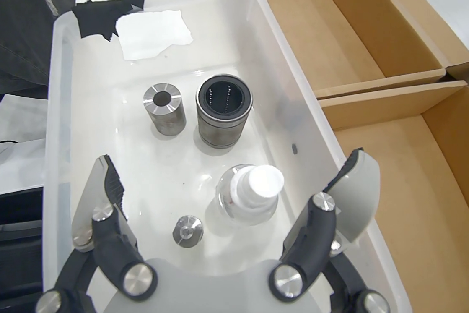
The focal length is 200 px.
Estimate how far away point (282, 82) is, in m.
0.181
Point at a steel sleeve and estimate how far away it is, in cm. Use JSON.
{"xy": [165, 111], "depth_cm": 19.5}
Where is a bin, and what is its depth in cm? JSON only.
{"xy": [53, 105], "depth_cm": 14.2}
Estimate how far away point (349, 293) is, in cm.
7.0
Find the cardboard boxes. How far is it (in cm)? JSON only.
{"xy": [325, 34], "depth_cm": 31.2}
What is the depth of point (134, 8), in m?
0.183
